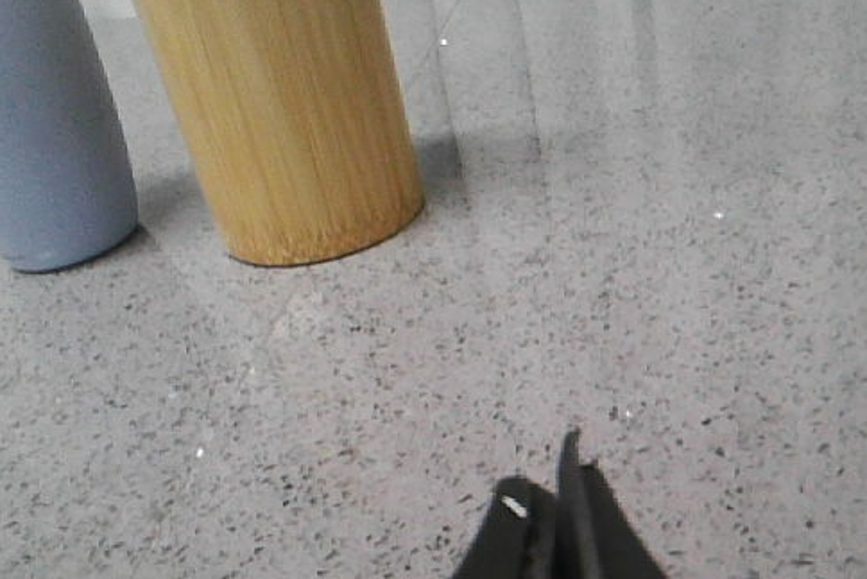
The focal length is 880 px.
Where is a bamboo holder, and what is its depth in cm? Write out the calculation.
Position in the image: (264, 70)
Endpoints: (165, 87), (387, 35)
Size in the image = √((387 − 165)² + (87 − 35)²) = 228 px
Physical size ≈ 7.7 cm
Depth = focal length × physical size ÷ size in the image = 880 × 7.7 ÷ 228 = 29.7 cm
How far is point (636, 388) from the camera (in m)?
0.235
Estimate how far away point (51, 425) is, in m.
0.261
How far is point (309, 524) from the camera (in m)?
0.210
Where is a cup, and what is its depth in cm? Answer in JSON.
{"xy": [40, 113], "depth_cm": 31.7}
